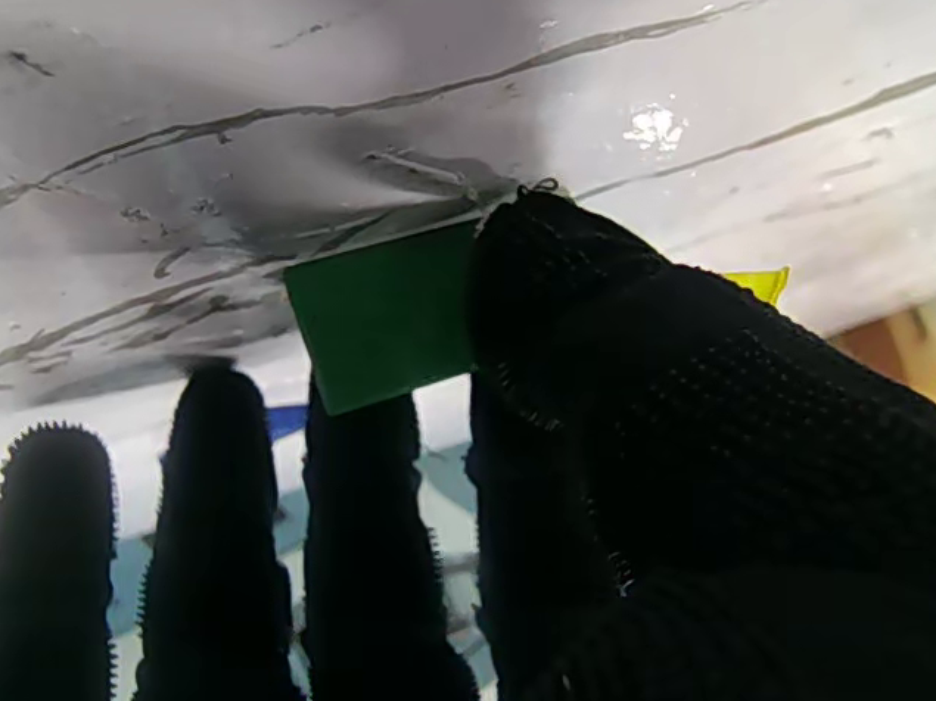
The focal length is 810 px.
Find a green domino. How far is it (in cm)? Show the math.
Pixel: (383, 314)
Edge pixels: (380, 242), (425, 386)
Apparent span = sqrt((425 - 380)**2 + (386 - 242)**2) = 151 px
Physical span ~ 1.7 cm
Distance = focal length * physical span / apparent span = 810 * 1.7 / 151 = 9.1 cm
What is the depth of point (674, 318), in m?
0.07
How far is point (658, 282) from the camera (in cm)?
6.9
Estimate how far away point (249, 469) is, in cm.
11.0
